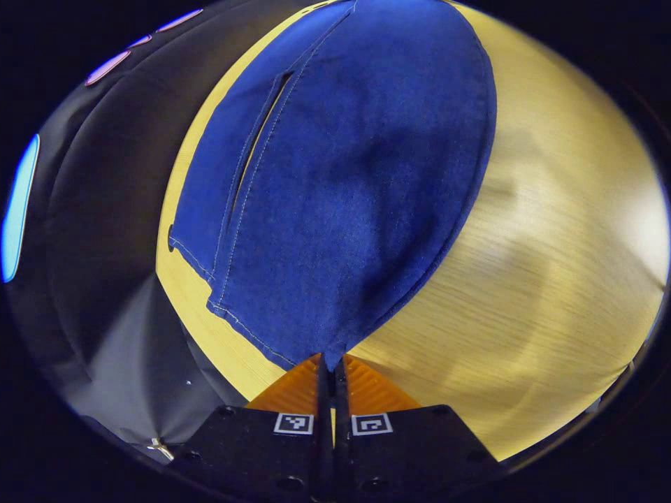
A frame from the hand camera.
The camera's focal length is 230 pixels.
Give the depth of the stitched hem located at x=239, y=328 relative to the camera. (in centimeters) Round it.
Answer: Its depth is about 19 cm.
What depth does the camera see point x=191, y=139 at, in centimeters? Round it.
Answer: About 29 cm.
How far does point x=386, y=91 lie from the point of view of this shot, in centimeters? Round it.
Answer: It's about 10 cm away.
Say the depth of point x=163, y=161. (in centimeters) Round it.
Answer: I'd say 30 cm.
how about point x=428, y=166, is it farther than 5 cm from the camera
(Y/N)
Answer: Y.
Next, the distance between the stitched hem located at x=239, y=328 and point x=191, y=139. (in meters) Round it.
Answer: About 0.37 m apart.
